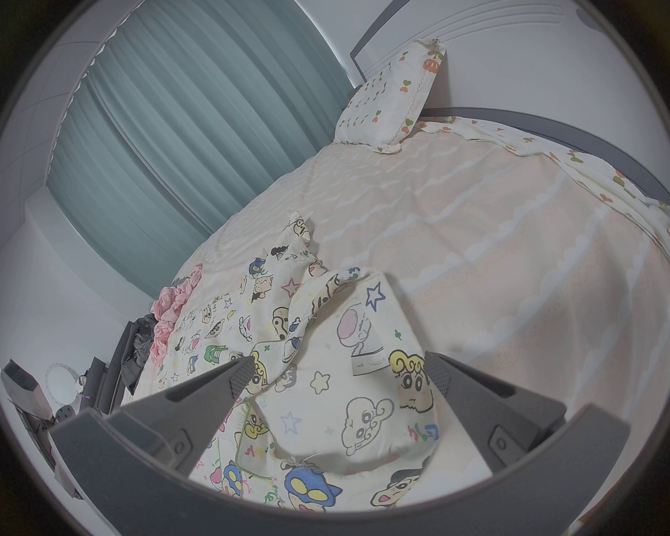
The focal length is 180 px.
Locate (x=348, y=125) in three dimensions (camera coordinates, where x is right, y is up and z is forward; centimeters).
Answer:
(6.2, 62.6, 66.8)

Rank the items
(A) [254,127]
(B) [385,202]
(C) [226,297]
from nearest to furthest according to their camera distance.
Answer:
(B) [385,202], (C) [226,297], (A) [254,127]

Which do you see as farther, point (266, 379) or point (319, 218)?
point (319, 218)

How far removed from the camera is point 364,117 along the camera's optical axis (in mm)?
520

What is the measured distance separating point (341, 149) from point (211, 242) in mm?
927

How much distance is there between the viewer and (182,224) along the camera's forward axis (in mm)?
1355

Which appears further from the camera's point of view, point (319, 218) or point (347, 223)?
point (319, 218)

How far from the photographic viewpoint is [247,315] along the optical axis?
0.273m

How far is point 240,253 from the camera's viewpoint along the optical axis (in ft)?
1.670

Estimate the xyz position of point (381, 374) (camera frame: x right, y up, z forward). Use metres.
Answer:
(0.036, -0.081, 0.123)

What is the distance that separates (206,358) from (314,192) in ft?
1.536

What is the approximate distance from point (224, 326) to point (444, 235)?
37.1 cm

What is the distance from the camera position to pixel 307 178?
25.62 inches

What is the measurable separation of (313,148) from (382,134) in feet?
3.321

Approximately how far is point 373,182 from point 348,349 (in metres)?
0.322

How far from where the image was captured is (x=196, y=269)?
0.686 m

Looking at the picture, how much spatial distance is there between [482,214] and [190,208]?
1891 millimetres

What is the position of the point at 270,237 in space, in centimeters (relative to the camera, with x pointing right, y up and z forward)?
(-15.9, 7.7, 42.9)

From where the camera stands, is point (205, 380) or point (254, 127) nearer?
point (205, 380)

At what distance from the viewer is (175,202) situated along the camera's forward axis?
3.986 feet

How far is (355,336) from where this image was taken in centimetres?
15.7

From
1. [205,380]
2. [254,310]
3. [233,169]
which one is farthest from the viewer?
[233,169]

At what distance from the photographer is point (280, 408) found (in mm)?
149
